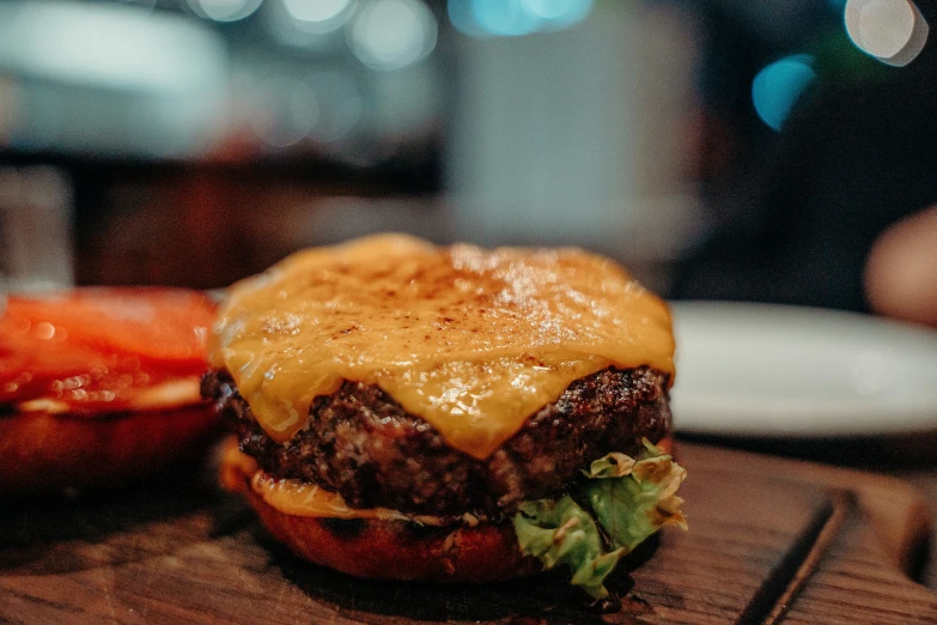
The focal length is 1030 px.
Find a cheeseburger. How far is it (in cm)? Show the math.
Location: (450, 411)
Endpoints: (206, 378), (669, 436)
Size in the image = sqrt((669 - 206)^2 + (436 - 378)^2) = 467 px
Physical size ≈ 10.7 cm
Distance from the camera = focal length * physical size / size in the image = 1030 * 10.7 / 467 = 23.6 cm
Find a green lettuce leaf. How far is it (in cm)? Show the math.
Location: (609, 509)
Endpoints: (527, 554), (685, 469)
Size in the image = sqrt((685 - 527)^2 + (554 - 469)^2) = 179 px
Physical size ≈ 4.0 cm
Distance from the camera = focal length * physical size / size in the image = 1030 * 4.0 / 179 = 23.0 cm
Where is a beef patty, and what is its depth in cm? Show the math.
Location: (439, 472)
Endpoints: (242, 450), (669, 429)
Size in the image = sqrt((669 - 242)^2 + (450 - 429)^2) = 428 px
Physical size ≈ 9.6 cm
Distance from the camera = focal length * physical size / size in the image = 1030 * 9.6 / 428 = 23.1 cm
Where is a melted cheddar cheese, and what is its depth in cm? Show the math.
Location: (434, 332)
Endpoints: (216, 339), (668, 325)
Size in the image = sqrt((668 - 216)^2 + (339 - 325)^2) = 452 px
Physical size ≈ 11.0 cm
Distance from the camera = focal length * physical size / size in the image = 1030 * 11.0 / 452 = 25.1 cm
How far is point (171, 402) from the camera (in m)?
0.283
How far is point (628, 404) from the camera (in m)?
0.238
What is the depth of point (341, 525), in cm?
23.5
